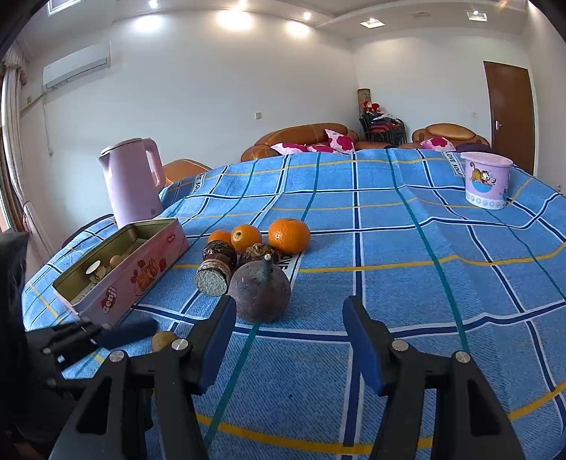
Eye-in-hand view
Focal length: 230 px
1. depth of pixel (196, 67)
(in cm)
197.0 centimetres from the camera.
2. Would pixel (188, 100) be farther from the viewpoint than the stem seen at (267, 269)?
Yes.
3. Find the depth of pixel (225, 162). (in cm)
Roughly 254.6 centimetres.
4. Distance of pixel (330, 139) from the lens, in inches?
Close to 116.1 inches.
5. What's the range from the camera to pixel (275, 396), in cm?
Close to 10.9 centimetres.
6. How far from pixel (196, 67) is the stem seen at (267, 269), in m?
The distance is about 2.807 metres.
